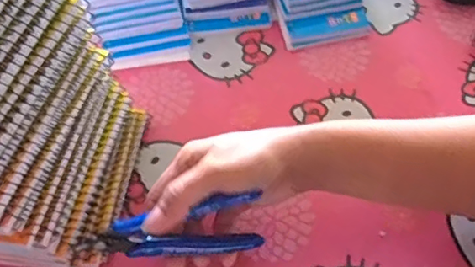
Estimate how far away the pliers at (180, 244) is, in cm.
34.9
